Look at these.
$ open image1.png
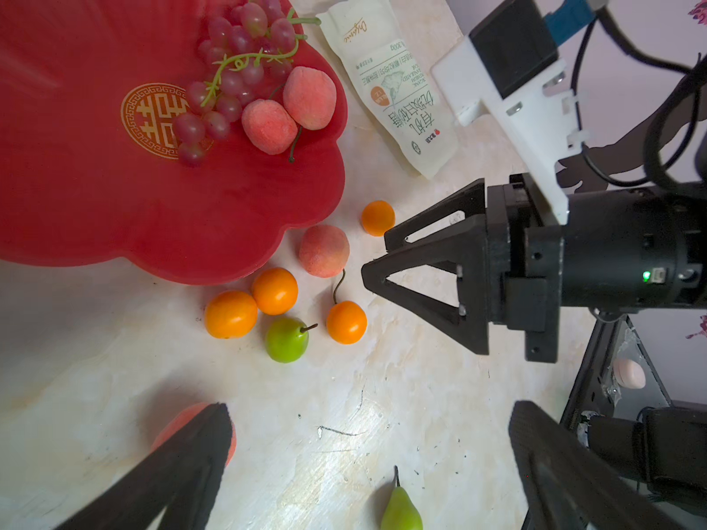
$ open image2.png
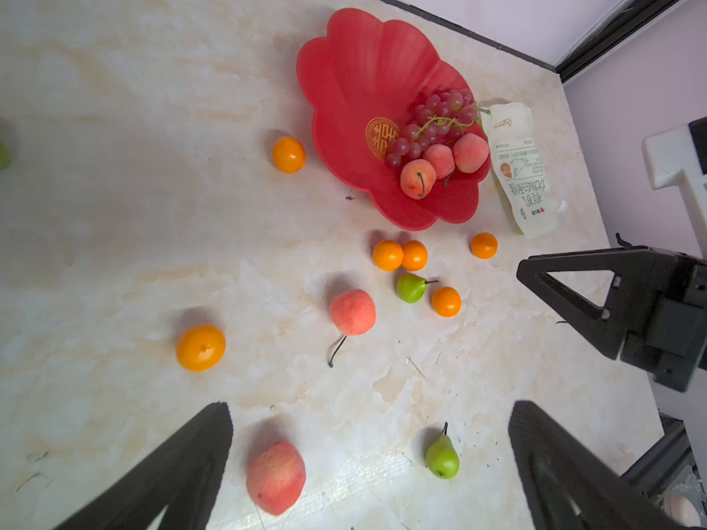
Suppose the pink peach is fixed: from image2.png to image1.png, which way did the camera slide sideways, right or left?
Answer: Right.
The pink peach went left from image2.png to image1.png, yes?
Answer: Yes.
